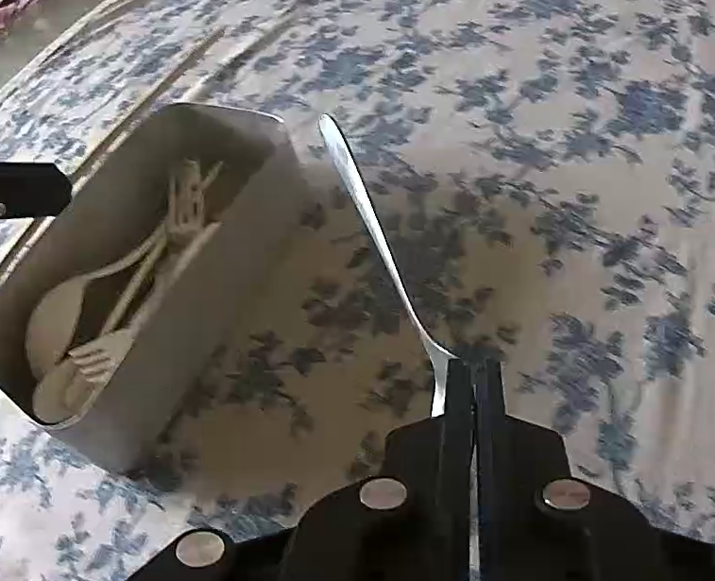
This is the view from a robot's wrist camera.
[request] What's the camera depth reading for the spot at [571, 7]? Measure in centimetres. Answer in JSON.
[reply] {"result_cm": 42.9}
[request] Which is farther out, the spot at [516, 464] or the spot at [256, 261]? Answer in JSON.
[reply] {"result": "spot at [256, 261]"}
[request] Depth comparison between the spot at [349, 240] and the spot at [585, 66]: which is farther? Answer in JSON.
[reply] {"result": "spot at [585, 66]"}
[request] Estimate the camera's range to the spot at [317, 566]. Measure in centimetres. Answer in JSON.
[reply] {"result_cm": 6.9}
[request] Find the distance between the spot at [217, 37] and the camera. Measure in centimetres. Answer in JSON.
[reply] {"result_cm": 52.9}
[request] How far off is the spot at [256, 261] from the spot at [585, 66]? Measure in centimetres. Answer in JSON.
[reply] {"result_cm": 26.9}
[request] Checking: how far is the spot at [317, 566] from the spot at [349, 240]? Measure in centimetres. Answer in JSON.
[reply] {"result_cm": 26.4}
